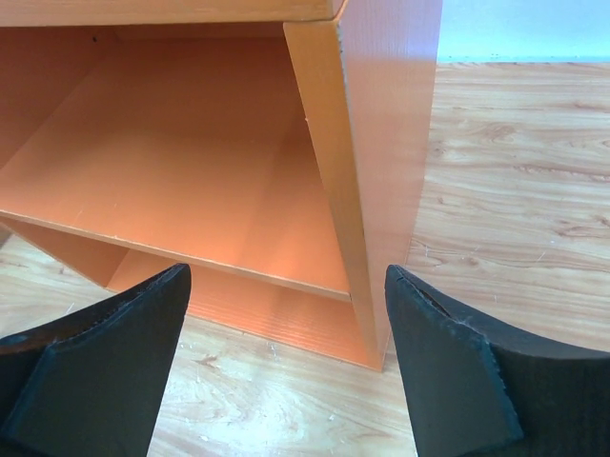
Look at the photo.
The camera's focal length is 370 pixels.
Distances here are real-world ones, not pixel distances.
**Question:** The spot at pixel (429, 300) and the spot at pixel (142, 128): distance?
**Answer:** 28.5 centimeters.

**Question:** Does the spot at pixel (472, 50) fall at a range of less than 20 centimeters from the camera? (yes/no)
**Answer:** No.

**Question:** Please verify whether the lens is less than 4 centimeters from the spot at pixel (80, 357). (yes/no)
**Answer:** No.

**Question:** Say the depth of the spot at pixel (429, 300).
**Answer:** 10.4 centimeters.

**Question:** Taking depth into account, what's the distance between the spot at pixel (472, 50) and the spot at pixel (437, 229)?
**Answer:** 33.4 centimeters.

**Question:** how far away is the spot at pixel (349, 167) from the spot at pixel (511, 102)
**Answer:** 48.9 centimeters.

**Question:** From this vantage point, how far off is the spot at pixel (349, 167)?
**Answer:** 10.9 centimeters.

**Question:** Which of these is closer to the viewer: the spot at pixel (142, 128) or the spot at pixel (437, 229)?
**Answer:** The spot at pixel (142, 128).

